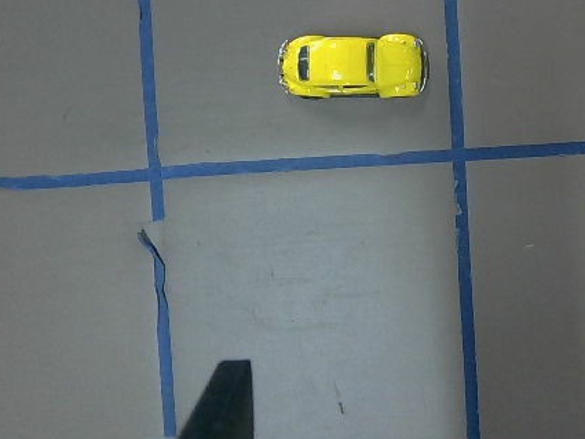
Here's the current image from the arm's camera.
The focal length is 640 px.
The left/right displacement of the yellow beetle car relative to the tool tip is 6.0 centimetres left.
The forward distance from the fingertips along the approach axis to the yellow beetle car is 31.9 centimetres.
